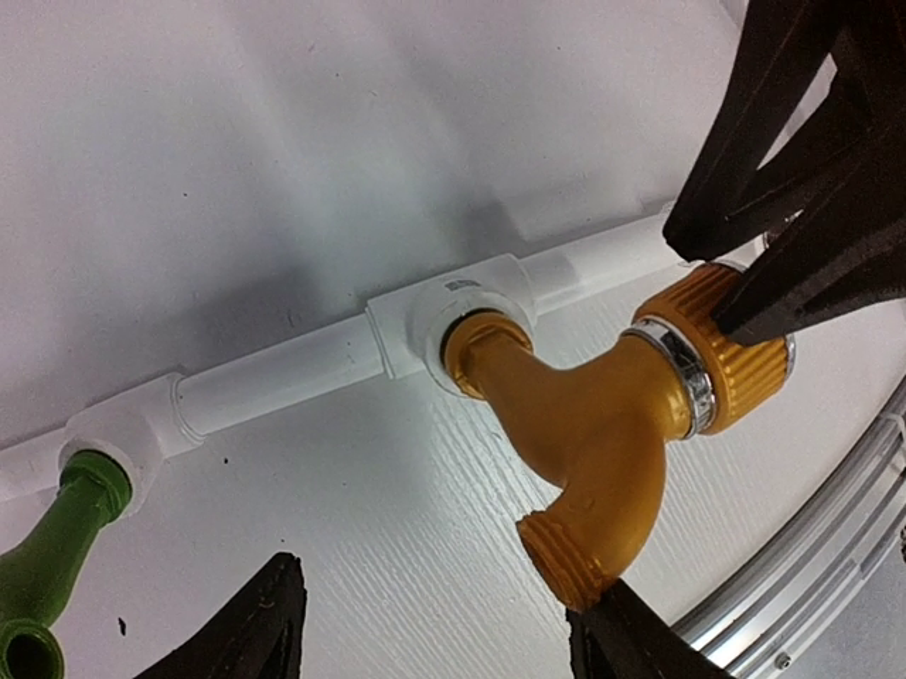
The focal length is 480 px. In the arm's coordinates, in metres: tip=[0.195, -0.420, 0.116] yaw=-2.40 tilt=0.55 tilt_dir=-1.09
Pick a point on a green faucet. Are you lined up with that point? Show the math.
Green faucet: pixel (54, 552)
Going straight down, the gripper lands at: (403, 468)
Gap right in the picture ~ -0.109 m
Gap up in the picture ~ -0.011 m
Picture right, in the arm's axes = (cos(yaw), sin(yaw)) = (cos(-2.40), sin(-2.40)) = (-0.737, -0.675)
Picture up, in the arm's axes = (-sin(yaw), cos(yaw)) = (0.675, -0.737)
Move = gap right * picture right + gap up * picture up = -0.109 * (-0.737, -0.675) + (-0.011) * (0.675, -0.737) = (0.073, 0.082) m
Goal = tip + move = (0.195, -0.420) + (0.073, 0.082) = (0.268, -0.338) m
Distance to move = sqrt(0.073**2 + 0.082**2) = 0.110 m
Lined up (within 0.02 m)? 0.110 >= 0.02, so no
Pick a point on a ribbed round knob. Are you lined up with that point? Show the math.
Ribbed round knob: pixel (746, 375)
Going straight down, the gripper lands at: (403, 468)
Gap right in the picture ~ 0.066 m
Gap up in the picture ~ 0.041 m
Picture right, in the arm's axes = (cos(yaw), sin(yaw)) = (cos(-2.40), sin(-2.40)) = (-0.737, -0.675)
Picture up, in the arm's axes = (-sin(yaw), cos(yaw)) = (0.675, -0.737)
Move = gap right * picture right + gap up * picture up = 0.066 * (-0.737, -0.675) + 0.041 * (0.675, -0.737) = (-0.021, -0.075) m
Goal = tip + move = (0.195, -0.420) + (-0.021, -0.075) = (0.174, -0.495) m
Distance to move = sqrt((-0.021)**2 + (-0.075)**2) = 0.078 m
Lined up (within 0.02 m)? 0.078 >= 0.02, so no
